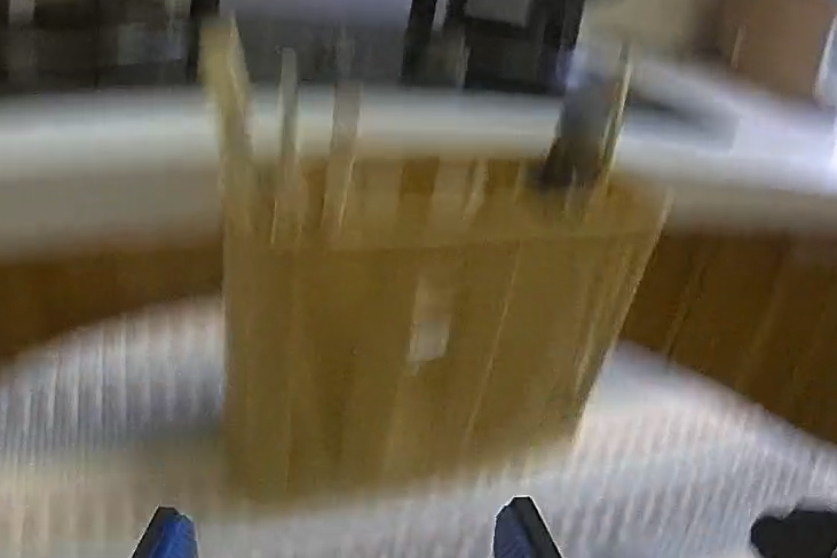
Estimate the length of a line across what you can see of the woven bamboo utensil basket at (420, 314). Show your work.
Actual size: about 16.2 cm
Opposite edges: (288, 497), (423, 157)
Size in the image = sqrt((423 - 288)^2 + (497 - 157)^2) = 366 px
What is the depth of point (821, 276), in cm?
67.0
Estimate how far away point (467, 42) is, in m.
0.667
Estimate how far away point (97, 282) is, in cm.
39.5
